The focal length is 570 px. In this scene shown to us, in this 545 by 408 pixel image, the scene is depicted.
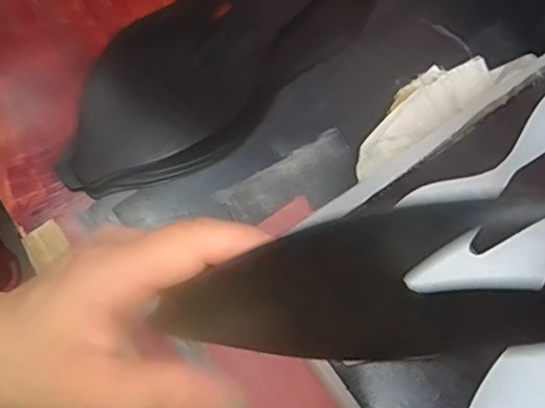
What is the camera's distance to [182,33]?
1.554ft

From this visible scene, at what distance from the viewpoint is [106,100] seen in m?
0.458

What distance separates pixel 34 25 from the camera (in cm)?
46.7

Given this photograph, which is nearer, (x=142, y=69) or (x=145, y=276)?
(x=145, y=276)

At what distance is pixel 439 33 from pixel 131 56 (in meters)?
0.264

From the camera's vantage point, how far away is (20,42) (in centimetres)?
46.3

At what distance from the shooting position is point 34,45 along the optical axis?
46.2cm

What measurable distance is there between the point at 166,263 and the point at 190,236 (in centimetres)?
1.2

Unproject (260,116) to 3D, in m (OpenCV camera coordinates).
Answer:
(-0.012, -0.071, 0.470)

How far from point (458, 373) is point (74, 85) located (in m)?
0.360

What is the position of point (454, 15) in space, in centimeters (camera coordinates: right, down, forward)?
(15.4, -16.4, 53.0)

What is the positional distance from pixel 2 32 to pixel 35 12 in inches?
1.31

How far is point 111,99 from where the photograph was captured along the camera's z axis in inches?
18.04

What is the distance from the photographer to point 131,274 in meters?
0.183

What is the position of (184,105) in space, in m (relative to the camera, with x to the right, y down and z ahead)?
(-0.073, -0.080, 0.463)

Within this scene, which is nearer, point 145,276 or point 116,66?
point 145,276

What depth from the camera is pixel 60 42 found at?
0.466 m

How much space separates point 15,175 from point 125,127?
9.7 centimetres

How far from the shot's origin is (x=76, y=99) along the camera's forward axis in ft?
1.502

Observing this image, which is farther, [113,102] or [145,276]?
[113,102]

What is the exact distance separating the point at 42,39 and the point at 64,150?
100mm
